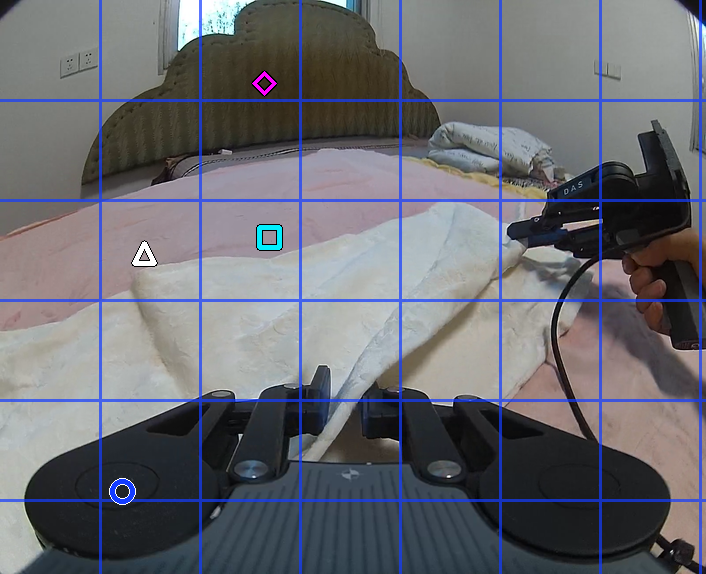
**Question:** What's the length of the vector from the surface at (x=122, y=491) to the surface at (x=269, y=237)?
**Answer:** 30.9 cm

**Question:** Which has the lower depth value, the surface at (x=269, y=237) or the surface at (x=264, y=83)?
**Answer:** the surface at (x=269, y=237)

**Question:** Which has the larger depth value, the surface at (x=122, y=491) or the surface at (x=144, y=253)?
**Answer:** the surface at (x=144, y=253)

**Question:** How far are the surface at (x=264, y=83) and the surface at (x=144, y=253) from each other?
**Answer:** 128.6 cm

